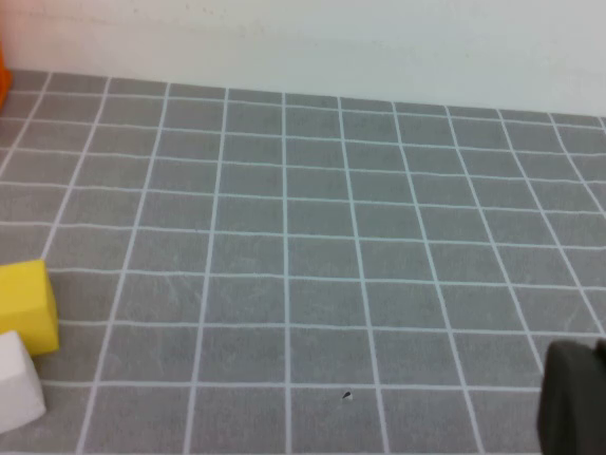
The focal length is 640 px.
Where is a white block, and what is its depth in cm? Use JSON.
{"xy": [22, 401], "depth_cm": 29.8}
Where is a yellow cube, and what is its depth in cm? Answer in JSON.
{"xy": [26, 296], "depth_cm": 32.2}
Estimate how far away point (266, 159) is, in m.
0.498
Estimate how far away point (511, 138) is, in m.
0.571
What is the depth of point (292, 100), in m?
0.568
